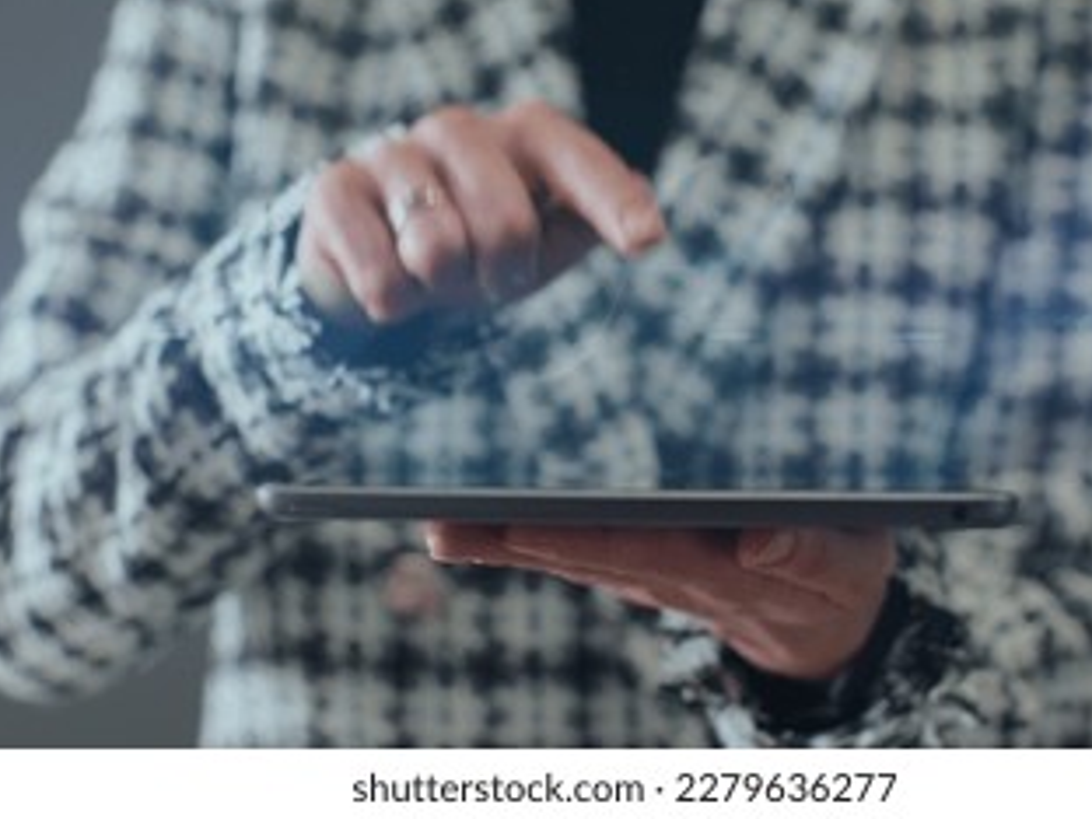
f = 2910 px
what length is the tablet computer
Report lengths in centimeters. ~24.5 cm
